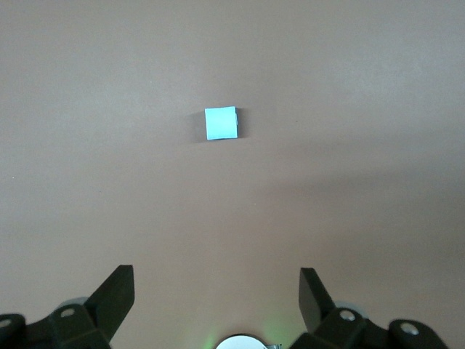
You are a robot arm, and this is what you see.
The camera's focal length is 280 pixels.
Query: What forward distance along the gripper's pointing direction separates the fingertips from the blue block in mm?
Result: 395
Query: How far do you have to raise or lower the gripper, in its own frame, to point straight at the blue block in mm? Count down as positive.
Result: -140
